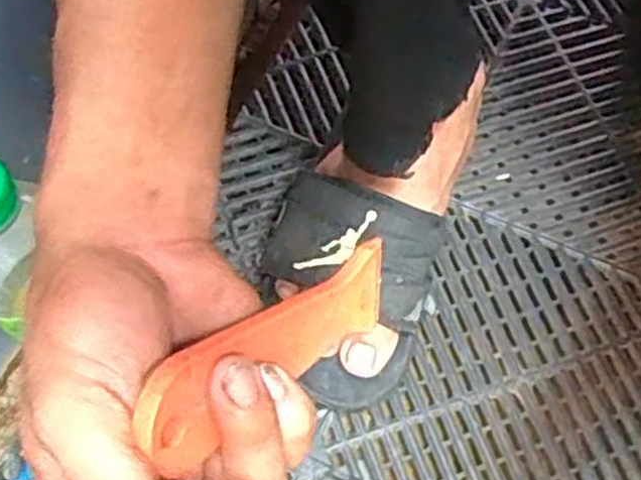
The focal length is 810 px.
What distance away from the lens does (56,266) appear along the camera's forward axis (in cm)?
25.3

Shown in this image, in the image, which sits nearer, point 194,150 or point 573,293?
point 194,150

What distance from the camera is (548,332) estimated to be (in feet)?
1.705

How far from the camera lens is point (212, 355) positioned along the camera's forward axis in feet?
0.807

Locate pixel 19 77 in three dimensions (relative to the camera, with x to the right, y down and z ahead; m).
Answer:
(-0.154, -0.083, 0.415)

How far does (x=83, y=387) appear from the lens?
227 mm

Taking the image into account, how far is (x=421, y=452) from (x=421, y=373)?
0.048 m

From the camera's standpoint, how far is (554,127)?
583 mm

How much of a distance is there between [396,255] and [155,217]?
23.8 centimetres

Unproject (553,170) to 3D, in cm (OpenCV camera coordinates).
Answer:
(16.6, -4.9, 57.0)

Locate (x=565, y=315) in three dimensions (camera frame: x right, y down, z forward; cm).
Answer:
(16.0, 4.9, 52.4)

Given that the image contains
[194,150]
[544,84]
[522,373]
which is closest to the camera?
[194,150]

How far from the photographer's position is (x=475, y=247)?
54.6 cm

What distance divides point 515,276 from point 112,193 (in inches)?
13.19

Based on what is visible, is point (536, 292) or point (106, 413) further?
point (536, 292)

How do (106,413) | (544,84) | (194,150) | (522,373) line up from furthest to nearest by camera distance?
(544,84) → (522,373) → (194,150) → (106,413)

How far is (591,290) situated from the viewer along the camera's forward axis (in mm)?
530

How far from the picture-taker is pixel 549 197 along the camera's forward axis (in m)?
0.563

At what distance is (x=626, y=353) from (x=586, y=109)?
0.608 feet

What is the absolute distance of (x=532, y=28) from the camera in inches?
24.25

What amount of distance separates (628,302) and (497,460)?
0.454 ft

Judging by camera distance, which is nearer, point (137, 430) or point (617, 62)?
point (137, 430)

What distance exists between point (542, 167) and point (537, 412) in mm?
177
